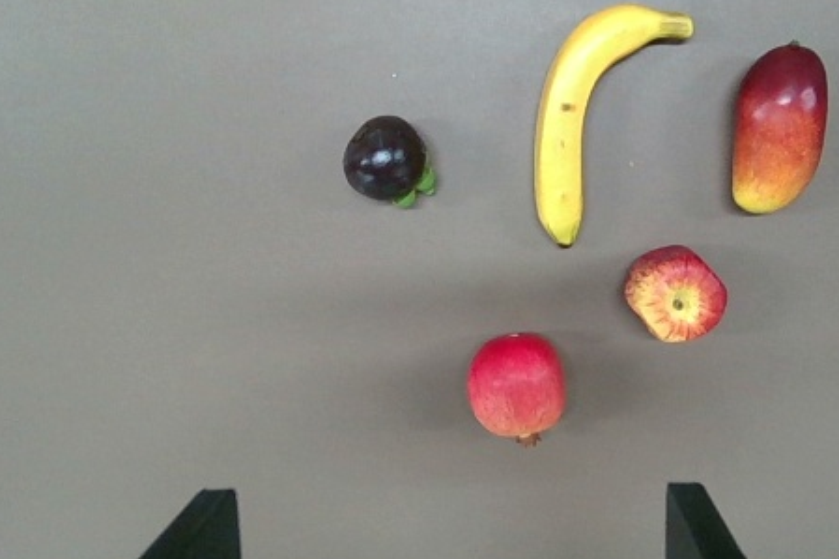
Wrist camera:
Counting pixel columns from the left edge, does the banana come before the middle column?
No

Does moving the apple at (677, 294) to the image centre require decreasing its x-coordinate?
Yes

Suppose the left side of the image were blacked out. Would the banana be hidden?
No

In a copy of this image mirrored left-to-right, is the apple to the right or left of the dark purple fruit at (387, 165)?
Left

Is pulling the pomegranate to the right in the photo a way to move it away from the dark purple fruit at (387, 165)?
Yes

